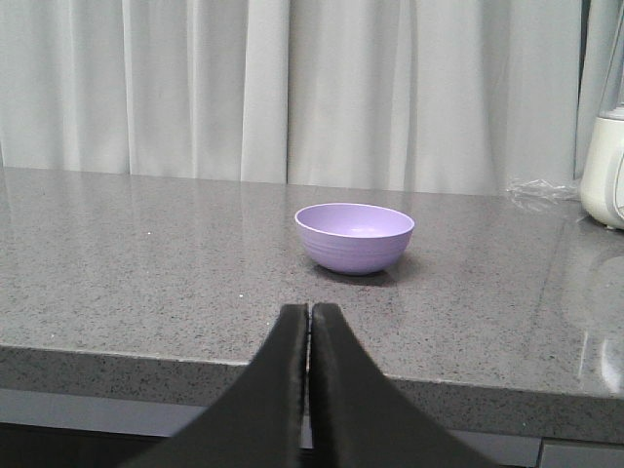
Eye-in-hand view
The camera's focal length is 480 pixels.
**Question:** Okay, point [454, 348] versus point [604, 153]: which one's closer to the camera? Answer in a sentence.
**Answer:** Point [454, 348] is closest.

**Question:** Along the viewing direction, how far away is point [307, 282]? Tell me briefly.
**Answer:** Somewhere near 51.4 cm.

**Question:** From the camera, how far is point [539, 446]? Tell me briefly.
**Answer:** 36.5 cm.

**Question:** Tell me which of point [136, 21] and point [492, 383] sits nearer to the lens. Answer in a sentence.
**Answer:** Point [492, 383] is nearer the lens.

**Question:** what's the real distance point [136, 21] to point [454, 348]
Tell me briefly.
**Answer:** About 82.6 cm, straight-line.

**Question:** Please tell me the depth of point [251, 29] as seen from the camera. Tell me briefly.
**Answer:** Roughly 90.4 cm.

